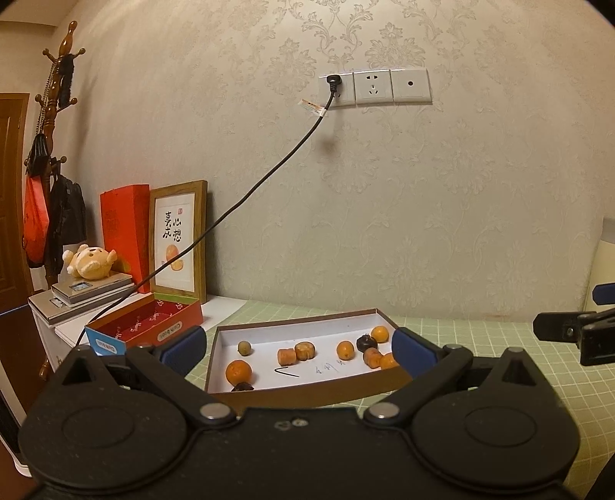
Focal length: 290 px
[request] In three-dimensional space, how far apart are the point at (349, 356) and the brown cardboard tray at (307, 390)? I need it in m. Format: JSON
[reply] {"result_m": 0.138}
[request] I want to know how far the point at (410, 241) is from the point at (170, 172). I need it in m. Format: JSON
[reply] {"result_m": 0.748}
[request] The brown cardboard tray at (307, 390) closer than the point at (462, 307)? Format: JSON
[reply] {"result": true}
[request] Find the distance between the point at (113, 152) and the camera. I need it in m. Format: JSON
[reply] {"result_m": 0.955}
[request] The point at (410, 241) is how far from the camera? I need it in m. Format: JSON
[reply] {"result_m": 0.611}
